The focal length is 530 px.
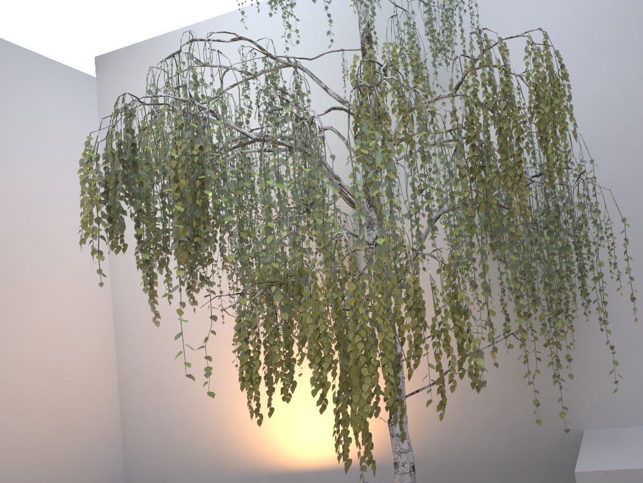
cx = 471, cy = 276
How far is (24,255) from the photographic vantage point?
3.27 metres

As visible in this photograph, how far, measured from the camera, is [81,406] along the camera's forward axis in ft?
11.4

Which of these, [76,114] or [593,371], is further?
[76,114]

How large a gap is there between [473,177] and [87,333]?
10.3ft

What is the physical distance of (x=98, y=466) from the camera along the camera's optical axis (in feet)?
11.6

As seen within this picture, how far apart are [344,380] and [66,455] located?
289cm

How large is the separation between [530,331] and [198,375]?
2.28m

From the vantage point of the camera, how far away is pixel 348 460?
1.66 meters

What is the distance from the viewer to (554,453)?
2.92 meters

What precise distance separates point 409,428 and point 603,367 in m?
1.19

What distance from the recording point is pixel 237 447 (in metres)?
3.47

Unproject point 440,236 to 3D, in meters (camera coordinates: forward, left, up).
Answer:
(3.14, 0.18, 0.24)

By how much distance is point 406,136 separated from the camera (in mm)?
1919

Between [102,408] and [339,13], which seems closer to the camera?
[339,13]

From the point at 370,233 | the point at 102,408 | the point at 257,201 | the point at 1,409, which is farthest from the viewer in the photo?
the point at 102,408

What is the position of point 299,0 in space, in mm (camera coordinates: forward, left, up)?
(3456, 1153, 1806)

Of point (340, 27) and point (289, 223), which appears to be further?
point (340, 27)

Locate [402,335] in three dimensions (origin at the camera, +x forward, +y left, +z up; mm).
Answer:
(1528, 192, -168)

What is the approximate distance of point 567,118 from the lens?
2961 millimetres

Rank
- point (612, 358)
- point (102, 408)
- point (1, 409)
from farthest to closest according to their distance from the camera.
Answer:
point (102, 408), point (1, 409), point (612, 358)

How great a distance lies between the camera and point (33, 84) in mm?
3458

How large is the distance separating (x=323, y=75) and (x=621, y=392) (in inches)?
105

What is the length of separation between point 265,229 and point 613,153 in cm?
189
